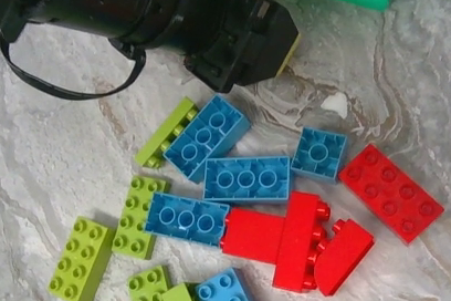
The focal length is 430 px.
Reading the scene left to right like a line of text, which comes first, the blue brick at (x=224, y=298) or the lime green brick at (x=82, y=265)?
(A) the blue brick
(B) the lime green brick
B

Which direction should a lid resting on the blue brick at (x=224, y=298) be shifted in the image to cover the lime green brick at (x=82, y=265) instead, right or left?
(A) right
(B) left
B

